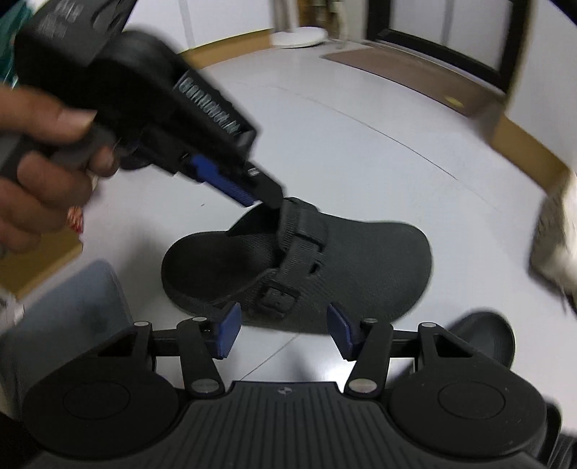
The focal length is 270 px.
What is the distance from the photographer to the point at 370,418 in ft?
0.147

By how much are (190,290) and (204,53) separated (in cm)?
93.4

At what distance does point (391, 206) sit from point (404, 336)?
1.025 ft

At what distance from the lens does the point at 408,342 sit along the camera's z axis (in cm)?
8.2

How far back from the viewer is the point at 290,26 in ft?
3.023

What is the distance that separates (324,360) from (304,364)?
20 millimetres

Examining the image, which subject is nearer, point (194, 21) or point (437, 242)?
point (437, 242)

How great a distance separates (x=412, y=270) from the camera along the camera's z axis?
0.246 m

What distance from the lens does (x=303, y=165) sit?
422mm

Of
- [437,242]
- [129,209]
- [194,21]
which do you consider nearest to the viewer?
[437,242]

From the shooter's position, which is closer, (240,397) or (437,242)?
(240,397)

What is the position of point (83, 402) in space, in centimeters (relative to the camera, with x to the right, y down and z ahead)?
(-4.6, 3.6, 4.0)

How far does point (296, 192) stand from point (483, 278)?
29.5 cm

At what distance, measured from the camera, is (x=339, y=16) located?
0.861 metres

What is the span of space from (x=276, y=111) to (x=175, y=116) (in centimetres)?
50.8

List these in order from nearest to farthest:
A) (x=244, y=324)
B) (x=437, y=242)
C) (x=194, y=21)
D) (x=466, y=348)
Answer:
1. (x=466, y=348)
2. (x=244, y=324)
3. (x=437, y=242)
4. (x=194, y=21)

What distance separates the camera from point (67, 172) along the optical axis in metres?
0.094

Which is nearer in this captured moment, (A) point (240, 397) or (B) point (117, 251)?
(A) point (240, 397)

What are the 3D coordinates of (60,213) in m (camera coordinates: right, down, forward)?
(-0.120, -0.017, 0.105)

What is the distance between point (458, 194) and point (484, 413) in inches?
17.16

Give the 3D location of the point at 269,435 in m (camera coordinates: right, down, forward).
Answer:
(-0.003, 0.036, 0.041)

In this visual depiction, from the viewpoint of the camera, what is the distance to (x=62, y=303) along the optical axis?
28.7 cm

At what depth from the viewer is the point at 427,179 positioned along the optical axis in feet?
1.301
